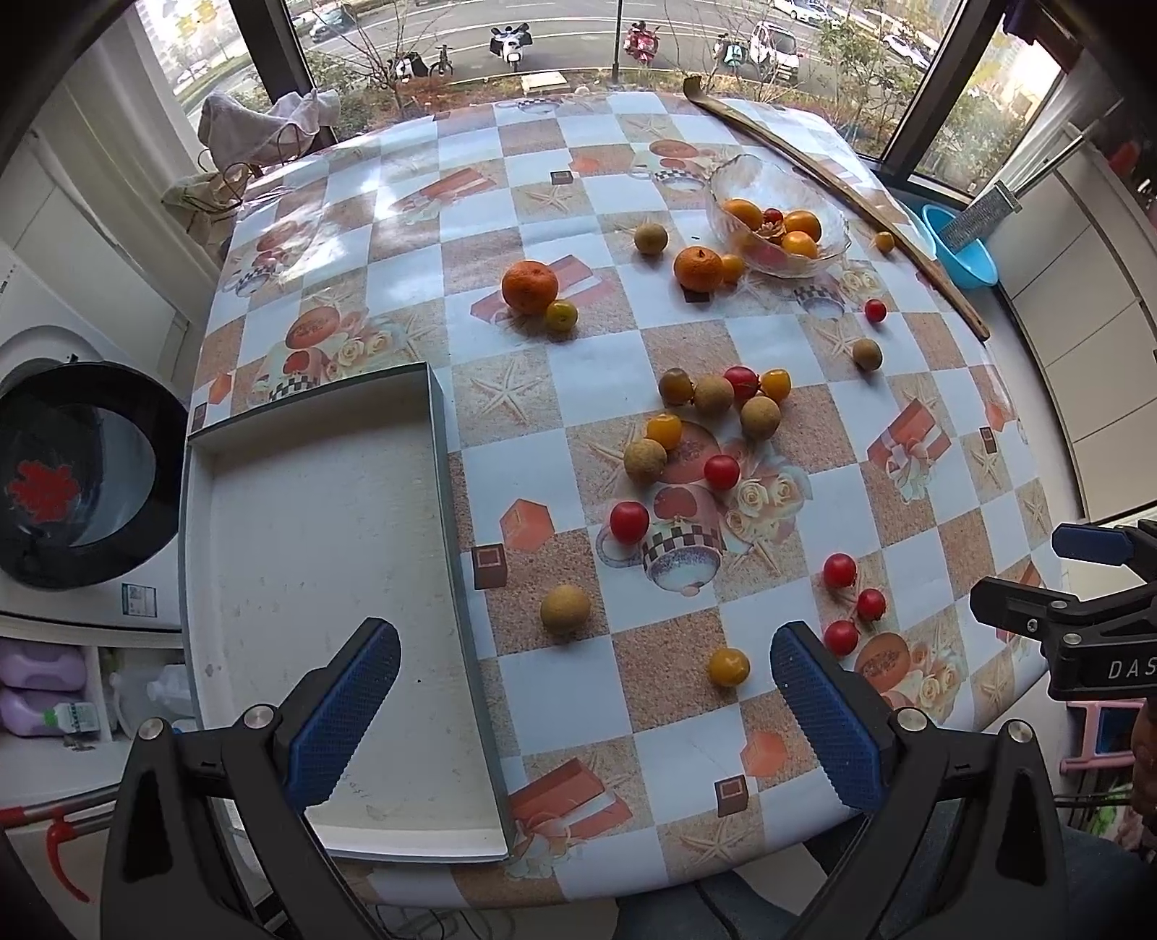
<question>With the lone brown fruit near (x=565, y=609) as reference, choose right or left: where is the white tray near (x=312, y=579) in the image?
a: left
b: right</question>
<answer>a: left</answer>
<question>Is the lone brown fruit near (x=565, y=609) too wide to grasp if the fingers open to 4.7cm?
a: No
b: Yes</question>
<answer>a: No</answer>
